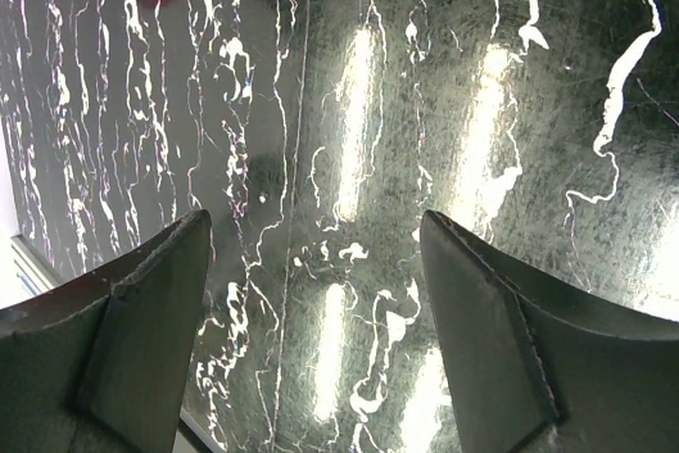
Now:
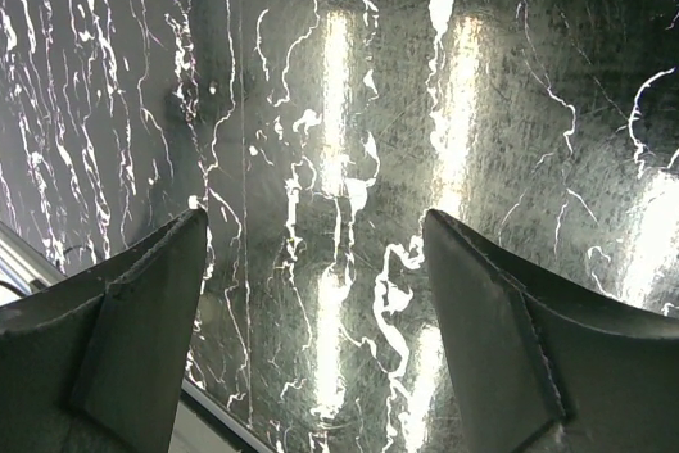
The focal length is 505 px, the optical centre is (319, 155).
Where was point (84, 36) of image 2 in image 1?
[138, 115]
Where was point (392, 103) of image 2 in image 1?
hidden
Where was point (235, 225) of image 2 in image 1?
[273, 319]
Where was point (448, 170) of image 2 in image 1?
hidden
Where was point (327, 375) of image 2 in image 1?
out of view
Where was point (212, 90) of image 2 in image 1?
[262, 199]
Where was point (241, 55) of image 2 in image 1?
[294, 178]
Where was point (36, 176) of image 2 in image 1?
[76, 220]
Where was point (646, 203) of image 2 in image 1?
hidden
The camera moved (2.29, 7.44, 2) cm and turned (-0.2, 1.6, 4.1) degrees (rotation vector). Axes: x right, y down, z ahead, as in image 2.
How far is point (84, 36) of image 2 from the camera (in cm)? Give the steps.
In image 1: (138, 115)
Lens distortion: small
With the camera's turn undone = (138, 115) rotated by (0.2, -1.6, -4.1) degrees = (119, 126)
Shift in y = 126 - 36 = 90 px
Pixels from centre = 126 - 155 = -29 px
Depth = (focal length * move down - pixels from centre * move ahead) / shift = (505 * 7.44 - (-29) * 2) / 90 = (3757.2 - (-58)) / 90 = 3815.2 / 90 = 42.4 cm
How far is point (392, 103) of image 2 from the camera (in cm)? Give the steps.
In image 1: hidden, so can't triangulate
Depth ≈ 24.1 cm
